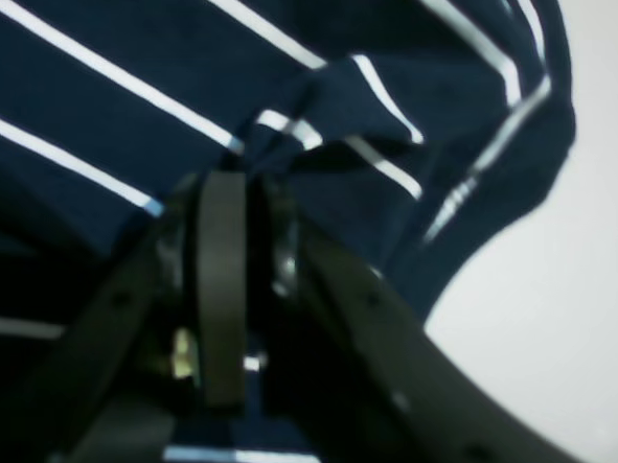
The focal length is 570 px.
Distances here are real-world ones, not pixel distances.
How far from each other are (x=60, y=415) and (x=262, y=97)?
0.095m

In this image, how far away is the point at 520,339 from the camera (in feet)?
0.674

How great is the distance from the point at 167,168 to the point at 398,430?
90mm

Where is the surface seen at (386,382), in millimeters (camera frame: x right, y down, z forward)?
(9, 17, 66)

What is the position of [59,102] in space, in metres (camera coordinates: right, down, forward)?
(-0.054, -0.028, 0.123)

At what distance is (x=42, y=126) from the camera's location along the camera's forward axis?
0.399 ft

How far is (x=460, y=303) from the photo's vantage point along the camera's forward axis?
0.194 meters

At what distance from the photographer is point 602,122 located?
203mm

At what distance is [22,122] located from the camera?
0.120 metres

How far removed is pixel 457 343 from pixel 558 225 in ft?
0.179

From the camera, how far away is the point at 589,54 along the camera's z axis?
0.646 feet

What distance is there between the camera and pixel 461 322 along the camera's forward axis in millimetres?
196

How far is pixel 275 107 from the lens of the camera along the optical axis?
0.454 ft

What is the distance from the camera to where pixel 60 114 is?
12.3 cm

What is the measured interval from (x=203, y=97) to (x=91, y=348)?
7.8 centimetres

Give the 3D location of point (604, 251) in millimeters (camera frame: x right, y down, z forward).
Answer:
(106, 7, 212)
